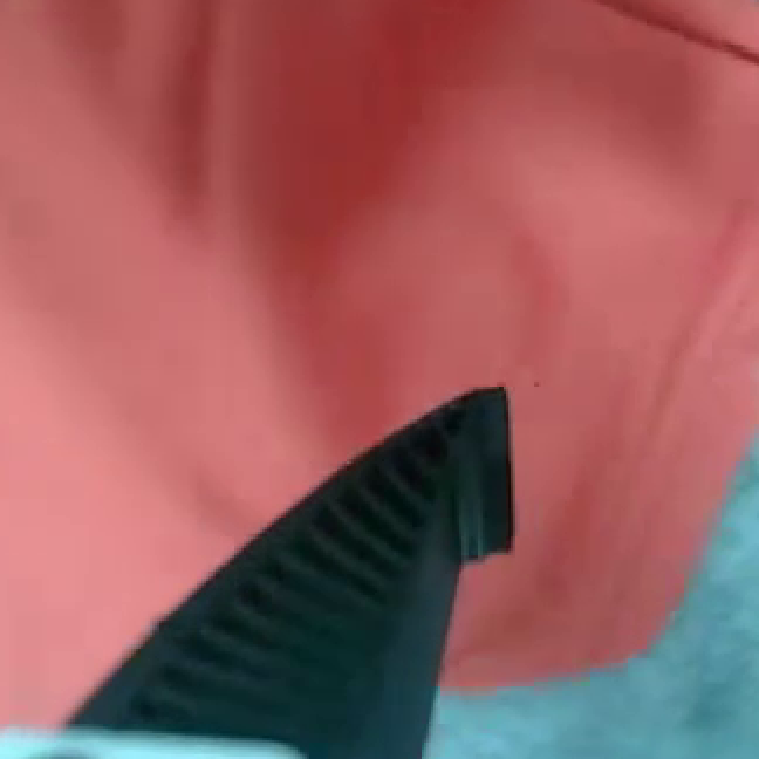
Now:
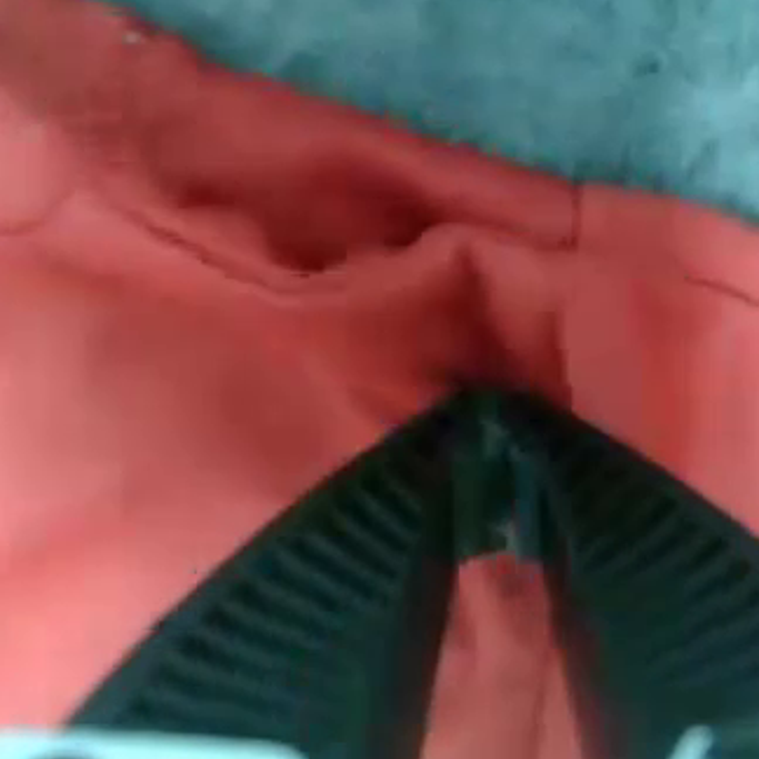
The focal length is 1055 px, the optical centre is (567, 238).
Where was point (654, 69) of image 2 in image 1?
out of view
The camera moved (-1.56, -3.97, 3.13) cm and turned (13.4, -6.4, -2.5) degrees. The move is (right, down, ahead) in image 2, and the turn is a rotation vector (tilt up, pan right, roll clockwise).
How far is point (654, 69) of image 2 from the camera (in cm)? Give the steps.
Match in image 1: out of view, so can't triangulate
Estimated depth ≈ 12.4 cm
